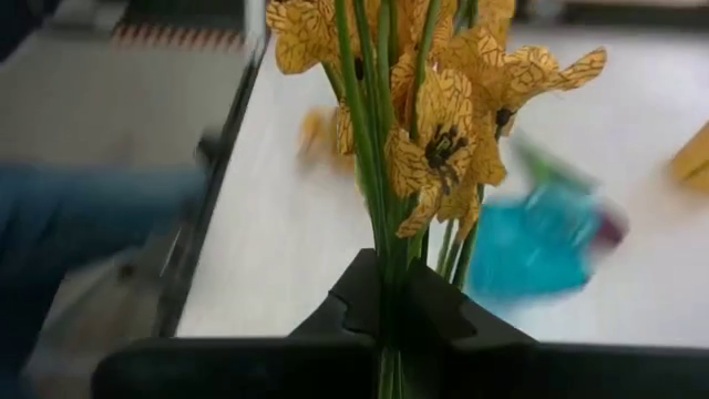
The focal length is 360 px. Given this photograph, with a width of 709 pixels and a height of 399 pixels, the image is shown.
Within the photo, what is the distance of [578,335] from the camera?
30.9cm

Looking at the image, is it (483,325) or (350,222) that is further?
(350,222)

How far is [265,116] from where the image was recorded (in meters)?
0.435

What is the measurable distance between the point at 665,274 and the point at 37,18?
101.01 inches

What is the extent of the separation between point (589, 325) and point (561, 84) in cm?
30.3

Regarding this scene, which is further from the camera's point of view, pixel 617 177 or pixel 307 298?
pixel 617 177

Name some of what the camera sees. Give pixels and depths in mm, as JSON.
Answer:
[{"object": "veined yellow blossoms", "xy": [444, 122], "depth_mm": 86}]

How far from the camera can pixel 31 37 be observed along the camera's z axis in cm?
176.7

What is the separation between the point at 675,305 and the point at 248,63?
21.56 inches

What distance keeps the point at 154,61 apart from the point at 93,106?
357 mm

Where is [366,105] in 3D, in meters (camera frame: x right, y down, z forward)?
(0.002, -0.023, 0.087)

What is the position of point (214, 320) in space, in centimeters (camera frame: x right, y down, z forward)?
(-12.1, 10.2, 30.4)

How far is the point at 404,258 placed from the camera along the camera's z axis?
3.62 inches

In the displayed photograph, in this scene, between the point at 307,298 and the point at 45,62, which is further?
the point at 45,62

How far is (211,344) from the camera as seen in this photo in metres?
0.035

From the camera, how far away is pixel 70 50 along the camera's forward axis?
172.7 cm

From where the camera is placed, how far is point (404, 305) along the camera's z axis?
8.5 centimetres

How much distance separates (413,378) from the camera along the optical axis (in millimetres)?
79
